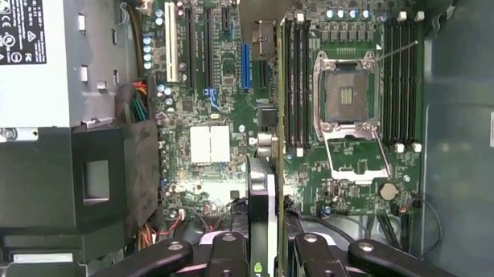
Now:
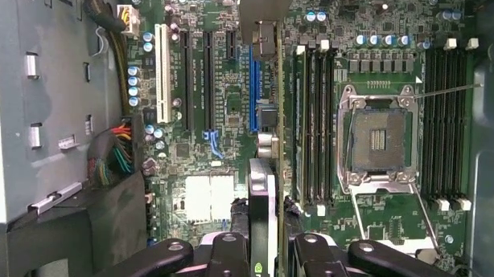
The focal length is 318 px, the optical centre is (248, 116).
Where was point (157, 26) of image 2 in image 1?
[166, 4]
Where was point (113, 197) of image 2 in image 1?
[136, 129]
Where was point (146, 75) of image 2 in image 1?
[158, 44]
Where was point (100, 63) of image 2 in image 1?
[122, 33]
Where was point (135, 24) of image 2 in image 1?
[149, 2]
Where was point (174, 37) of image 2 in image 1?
[180, 13]
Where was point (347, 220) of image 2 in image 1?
[323, 163]
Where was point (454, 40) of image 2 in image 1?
[404, 13]
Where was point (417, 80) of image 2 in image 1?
[378, 47]
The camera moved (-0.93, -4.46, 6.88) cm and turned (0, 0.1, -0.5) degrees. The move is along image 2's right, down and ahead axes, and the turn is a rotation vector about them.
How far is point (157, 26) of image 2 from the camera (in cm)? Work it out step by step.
In image 1: (166, 4)
Lens distortion: small
Without the rotation = (166, 4) rotated by (0, -0.1, 0.5) degrees = (166, 3)
Shift in y = 3 - 26 = -23 px
Pixels from centre = 3 - 116 = -113 px
Depth = (focal length * move down - pixels from centre * move ahead) / shift = (318 * (-4.46) - (-113) * 6.88) / (-23) = (-1418.28 - (-777.44)) / (-23) = -640.84 / (-23) = 27.9 cm
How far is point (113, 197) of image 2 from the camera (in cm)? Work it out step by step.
In image 1: (136, 129)
Lens distortion: small
Without the rotation = (136, 129) rotated by (0, -0.1, 0.5) degrees = (135, 128)
Shift in y = 128 - 197 = -69 px
Pixels from centre = 128 - 116 = 12 px
Depth = (focal length * move down - pixels from centre * move ahead) / shift = (318 * (-4.46) - 12 * 6.88) / (-69) = (-1418.28 - 82.56) / (-69) = -1500.84 / (-69) = 21.8 cm
